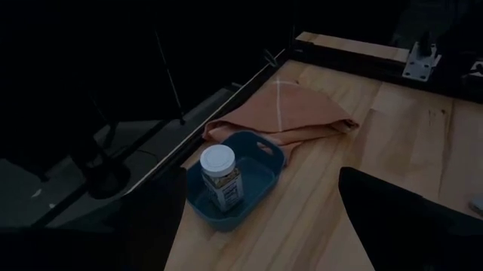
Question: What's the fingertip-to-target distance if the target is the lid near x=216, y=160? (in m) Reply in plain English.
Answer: roughly 0.205 meters

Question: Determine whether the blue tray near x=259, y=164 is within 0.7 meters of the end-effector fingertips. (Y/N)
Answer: Y

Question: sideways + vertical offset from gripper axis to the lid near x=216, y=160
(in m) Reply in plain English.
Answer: It's 0.044 meters to the left and 0.078 meters down.

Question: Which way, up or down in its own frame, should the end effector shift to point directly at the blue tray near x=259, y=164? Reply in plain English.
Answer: It's down.

